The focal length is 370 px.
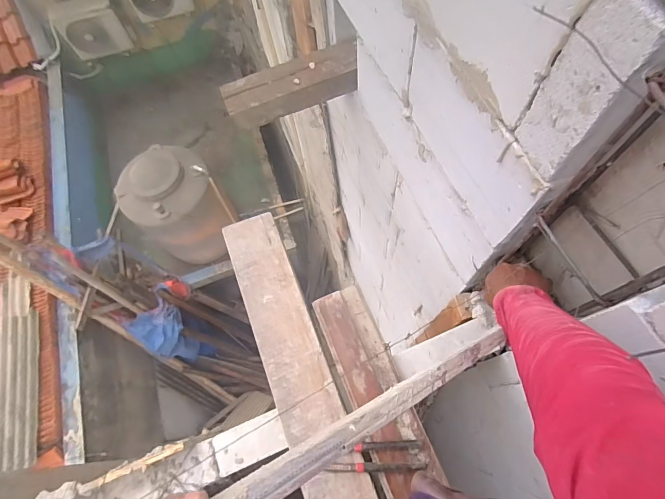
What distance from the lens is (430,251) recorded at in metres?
0.936

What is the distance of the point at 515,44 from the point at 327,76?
0.668m

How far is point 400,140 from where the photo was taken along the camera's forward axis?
2.755 ft

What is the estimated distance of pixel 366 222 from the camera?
1.593m

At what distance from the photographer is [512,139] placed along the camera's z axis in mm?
462

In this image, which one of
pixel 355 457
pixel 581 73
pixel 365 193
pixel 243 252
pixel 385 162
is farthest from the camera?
pixel 365 193

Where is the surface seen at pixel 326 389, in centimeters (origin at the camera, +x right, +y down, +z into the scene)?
(-1.2, 25.9, 68.3)

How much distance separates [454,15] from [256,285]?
57.4cm

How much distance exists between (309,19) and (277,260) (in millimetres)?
801

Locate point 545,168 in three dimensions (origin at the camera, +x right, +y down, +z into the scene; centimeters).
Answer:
(24.9, -9.5, 42.6)

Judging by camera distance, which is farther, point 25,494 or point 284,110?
point 284,110

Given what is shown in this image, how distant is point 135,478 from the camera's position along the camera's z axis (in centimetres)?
69.7

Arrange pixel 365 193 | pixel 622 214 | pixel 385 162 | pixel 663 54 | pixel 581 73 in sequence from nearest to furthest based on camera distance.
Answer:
pixel 663 54 → pixel 581 73 → pixel 622 214 → pixel 385 162 → pixel 365 193

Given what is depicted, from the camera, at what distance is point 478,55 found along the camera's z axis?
1.530ft

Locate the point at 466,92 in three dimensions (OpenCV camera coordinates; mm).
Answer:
(189, -222, 518)

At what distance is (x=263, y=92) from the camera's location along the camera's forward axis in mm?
979

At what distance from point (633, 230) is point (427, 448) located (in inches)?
18.71

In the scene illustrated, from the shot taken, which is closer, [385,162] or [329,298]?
[329,298]

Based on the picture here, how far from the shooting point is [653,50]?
27.1 cm

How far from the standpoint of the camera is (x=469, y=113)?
0.532 meters

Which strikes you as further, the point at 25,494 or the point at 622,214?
the point at 25,494

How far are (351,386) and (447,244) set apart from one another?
0.367 meters

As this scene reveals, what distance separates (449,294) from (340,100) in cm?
70.6
